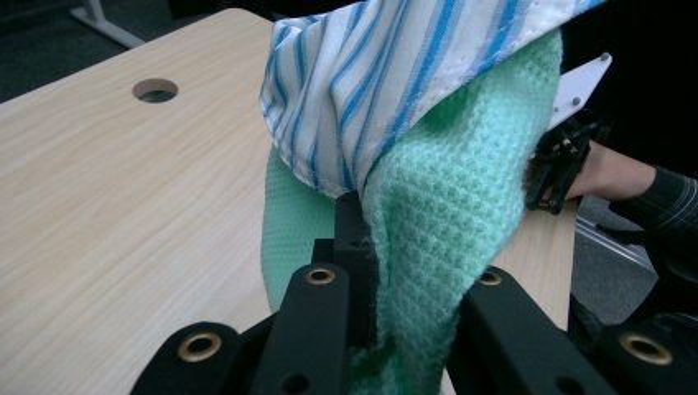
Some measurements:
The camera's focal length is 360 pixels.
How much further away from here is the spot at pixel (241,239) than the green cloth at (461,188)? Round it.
about 25 cm
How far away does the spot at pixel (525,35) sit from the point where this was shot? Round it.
about 7 cm
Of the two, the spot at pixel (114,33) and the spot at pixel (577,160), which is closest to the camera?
the spot at pixel (577,160)
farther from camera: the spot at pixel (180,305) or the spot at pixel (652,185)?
the spot at pixel (652,185)
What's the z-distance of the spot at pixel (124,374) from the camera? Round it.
about 24 cm
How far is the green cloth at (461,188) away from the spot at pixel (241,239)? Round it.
about 28 cm
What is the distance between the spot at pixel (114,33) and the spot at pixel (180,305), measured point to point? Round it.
about 175 cm
